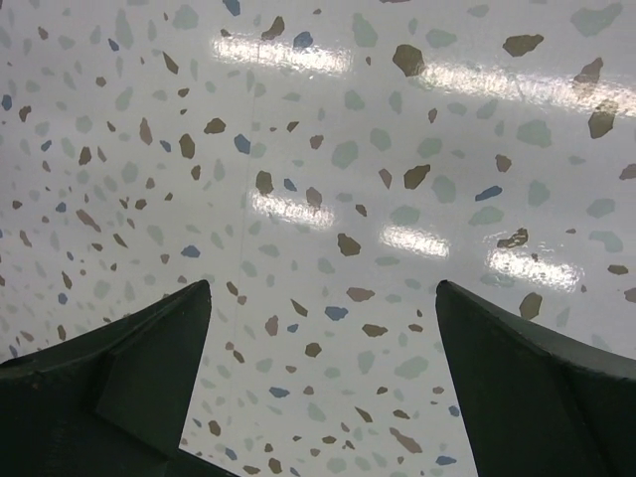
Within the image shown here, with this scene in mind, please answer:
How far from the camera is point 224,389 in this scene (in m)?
0.370

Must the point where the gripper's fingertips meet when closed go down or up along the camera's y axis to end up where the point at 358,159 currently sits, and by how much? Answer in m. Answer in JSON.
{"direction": "up", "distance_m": 0.075}

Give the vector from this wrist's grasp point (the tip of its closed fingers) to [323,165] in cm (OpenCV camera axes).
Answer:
(0.0, -7.3, 12.4)

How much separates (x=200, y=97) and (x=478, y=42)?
19.3 centimetres

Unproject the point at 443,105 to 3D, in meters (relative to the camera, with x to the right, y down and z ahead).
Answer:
(0.072, -0.085, 0.237)

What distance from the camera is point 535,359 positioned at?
80 mm

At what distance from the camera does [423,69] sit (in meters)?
0.235

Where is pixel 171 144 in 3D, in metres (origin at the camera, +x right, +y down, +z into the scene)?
(-0.123, -0.080, 0.309)

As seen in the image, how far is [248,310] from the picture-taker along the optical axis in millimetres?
333

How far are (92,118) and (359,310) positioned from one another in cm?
27.4

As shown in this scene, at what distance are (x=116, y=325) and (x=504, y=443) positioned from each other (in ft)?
0.331

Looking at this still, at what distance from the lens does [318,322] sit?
12.32 inches

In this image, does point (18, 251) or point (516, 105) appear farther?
point (18, 251)

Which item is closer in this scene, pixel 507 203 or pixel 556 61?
pixel 556 61

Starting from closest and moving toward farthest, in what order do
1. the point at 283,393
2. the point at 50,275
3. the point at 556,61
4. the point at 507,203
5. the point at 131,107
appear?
1. the point at 556,61
2. the point at 507,203
3. the point at 131,107
4. the point at 283,393
5. the point at 50,275

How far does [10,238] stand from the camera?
41.1 centimetres

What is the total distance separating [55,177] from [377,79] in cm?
31.2

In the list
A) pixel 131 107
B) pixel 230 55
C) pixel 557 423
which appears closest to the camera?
pixel 557 423

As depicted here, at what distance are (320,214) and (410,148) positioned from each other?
0.257 ft

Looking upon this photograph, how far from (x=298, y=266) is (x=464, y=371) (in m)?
0.196

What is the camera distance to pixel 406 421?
0.313 metres

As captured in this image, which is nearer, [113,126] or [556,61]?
[556,61]

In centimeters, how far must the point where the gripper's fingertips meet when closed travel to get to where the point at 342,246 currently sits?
13.9

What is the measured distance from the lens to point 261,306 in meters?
0.327

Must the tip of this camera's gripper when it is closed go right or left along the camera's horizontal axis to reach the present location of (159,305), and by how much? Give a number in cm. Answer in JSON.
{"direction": "left", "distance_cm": 4.8}

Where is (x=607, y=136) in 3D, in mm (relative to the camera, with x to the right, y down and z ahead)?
(156, -60, 214)

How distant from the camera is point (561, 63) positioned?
0.693 ft
